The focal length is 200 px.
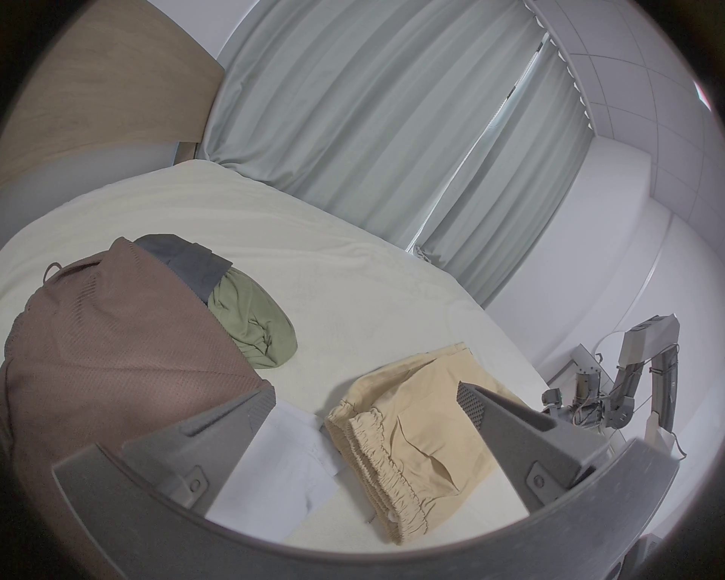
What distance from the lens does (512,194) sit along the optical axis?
4.174ft

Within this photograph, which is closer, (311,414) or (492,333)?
(311,414)

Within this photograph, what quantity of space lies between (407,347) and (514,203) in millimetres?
1801

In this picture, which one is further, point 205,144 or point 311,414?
point 205,144

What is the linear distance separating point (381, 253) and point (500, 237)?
1343 millimetres

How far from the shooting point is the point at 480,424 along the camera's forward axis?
0.07 meters

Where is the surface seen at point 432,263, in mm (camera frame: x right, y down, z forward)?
(570, -225, 1533)

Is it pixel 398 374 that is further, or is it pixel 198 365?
pixel 398 374

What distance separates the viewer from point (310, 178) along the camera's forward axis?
976mm

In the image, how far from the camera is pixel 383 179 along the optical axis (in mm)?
1062

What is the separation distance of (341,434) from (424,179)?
1.33m

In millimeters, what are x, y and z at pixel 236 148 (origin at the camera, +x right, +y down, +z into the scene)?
(-635, -714, 740)

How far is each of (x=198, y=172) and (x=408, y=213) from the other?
45.88 inches

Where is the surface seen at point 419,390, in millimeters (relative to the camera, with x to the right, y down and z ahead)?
(83, 146, 262)

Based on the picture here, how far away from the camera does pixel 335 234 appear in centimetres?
77.6

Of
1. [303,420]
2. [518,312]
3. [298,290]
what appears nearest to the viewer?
[303,420]

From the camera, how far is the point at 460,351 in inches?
18.02

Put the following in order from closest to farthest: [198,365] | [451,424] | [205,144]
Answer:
[198,365] → [451,424] → [205,144]

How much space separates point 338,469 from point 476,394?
166 millimetres

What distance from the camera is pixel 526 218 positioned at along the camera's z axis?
1.45 meters

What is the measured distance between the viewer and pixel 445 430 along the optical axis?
0.24 m

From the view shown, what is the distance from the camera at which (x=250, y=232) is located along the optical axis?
41.6 centimetres

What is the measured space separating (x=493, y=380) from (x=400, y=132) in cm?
122.2
